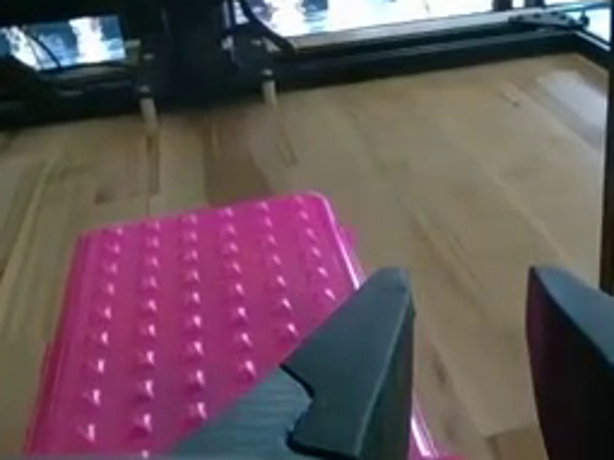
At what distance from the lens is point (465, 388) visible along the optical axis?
0.344 m

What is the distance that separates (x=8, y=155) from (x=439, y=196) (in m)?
0.351

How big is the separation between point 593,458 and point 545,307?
0.068ft

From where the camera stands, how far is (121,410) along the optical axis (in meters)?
0.263

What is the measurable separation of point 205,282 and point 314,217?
0.066 metres

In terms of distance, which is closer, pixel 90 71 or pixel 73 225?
pixel 73 225

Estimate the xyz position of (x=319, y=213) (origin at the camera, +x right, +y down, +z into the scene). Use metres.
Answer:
(0.007, -0.008, 0.369)

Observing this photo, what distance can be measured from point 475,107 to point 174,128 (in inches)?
9.91

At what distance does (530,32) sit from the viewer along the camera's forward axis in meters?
0.756

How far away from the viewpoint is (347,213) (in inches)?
19.69

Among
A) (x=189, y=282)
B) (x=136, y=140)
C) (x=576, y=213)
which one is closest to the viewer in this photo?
(x=189, y=282)

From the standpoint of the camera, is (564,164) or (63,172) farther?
(63,172)

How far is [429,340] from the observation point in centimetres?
37.8

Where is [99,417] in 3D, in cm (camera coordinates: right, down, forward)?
(-6.4, 5.8, 26.1)

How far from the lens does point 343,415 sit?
0.067m

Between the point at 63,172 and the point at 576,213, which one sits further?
the point at 63,172

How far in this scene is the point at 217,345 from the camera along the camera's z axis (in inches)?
11.34

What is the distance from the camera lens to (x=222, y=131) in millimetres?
650

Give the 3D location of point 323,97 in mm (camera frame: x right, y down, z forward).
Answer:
(16, -119, 699)

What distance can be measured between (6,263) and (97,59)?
39.9 cm

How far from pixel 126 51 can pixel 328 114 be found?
276 millimetres

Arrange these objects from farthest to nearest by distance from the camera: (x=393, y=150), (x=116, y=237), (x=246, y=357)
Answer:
(x=393, y=150) → (x=116, y=237) → (x=246, y=357)

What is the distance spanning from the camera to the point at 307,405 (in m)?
0.069
